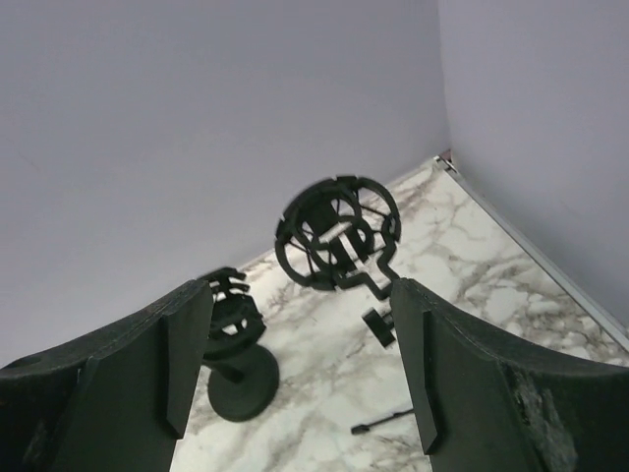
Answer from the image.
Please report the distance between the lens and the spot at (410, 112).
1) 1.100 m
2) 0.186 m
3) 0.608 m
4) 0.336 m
3) 0.608 m
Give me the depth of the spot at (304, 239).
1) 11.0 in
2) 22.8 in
1) 11.0 in
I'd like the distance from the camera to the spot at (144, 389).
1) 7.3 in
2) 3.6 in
2) 3.6 in
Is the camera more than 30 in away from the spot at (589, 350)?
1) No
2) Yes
1) No
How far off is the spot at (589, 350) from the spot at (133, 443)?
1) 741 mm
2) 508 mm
2) 508 mm
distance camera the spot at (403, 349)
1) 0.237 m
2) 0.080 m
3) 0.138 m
3) 0.138 m
